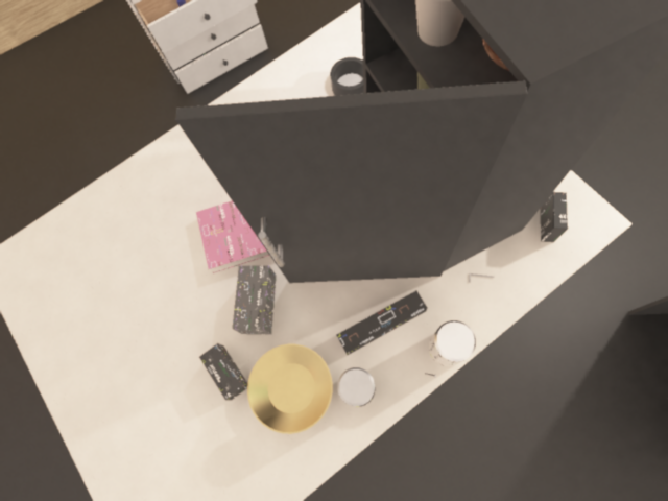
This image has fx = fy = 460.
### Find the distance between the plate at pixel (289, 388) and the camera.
approx. 930 millimeters

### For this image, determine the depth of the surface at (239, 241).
approx. 1018 millimeters

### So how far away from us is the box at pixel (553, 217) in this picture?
approx. 920 millimeters

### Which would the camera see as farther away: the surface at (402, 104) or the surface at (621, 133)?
the surface at (621, 133)

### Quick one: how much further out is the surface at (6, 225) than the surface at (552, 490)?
approx. 567 millimeters

